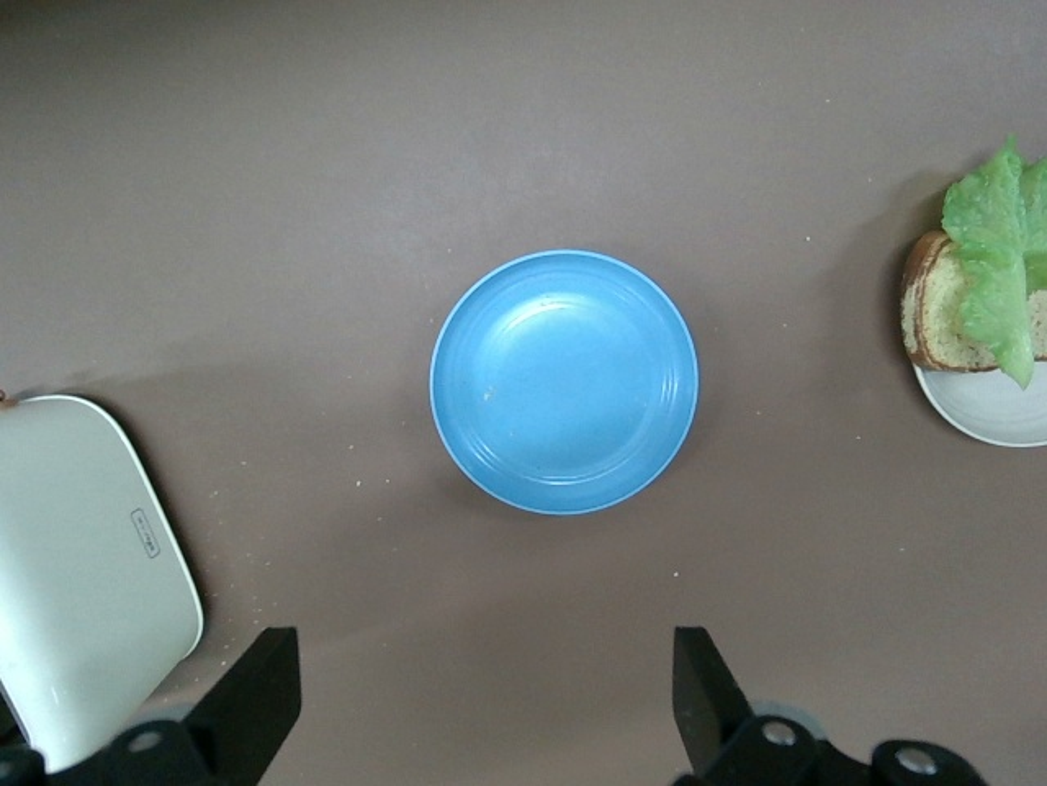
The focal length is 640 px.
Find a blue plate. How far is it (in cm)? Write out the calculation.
Pixel: (565, 375)
Edges: (431, 382), (697, 382)
Size in pixels = 697 - 431 = 266 px
Actual size ~ 19.8 cm
Depth = focal length * actual size / size in pixels = 640 * 19.8 / 266 = 47.6 cm
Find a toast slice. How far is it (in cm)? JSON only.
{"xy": [933, 279], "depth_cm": 43.4}
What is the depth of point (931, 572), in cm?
53.2
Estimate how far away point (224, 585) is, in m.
0.52
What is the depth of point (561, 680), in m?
0.54
